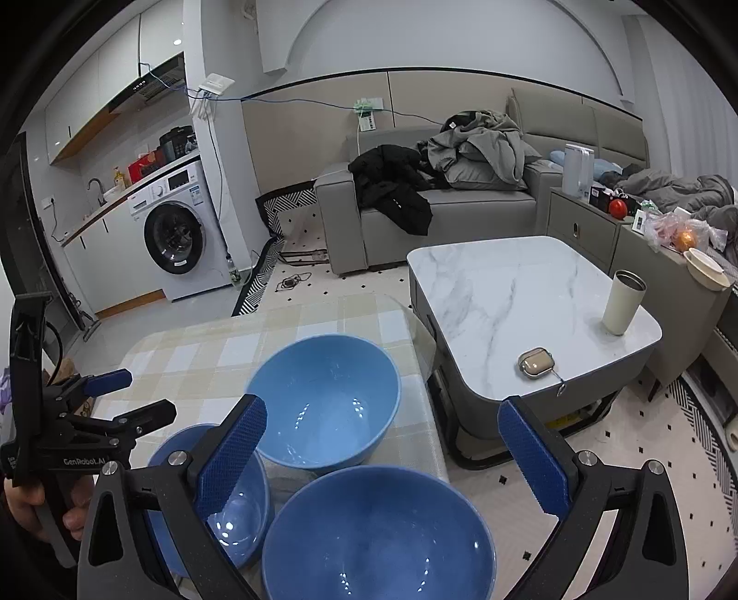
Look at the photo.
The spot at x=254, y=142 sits 1.73 m from the camera.
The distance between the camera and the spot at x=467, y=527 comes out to 0.17 m.
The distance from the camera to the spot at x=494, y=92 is 1.62 m.
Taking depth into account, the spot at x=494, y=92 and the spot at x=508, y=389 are 2.38 m apart.
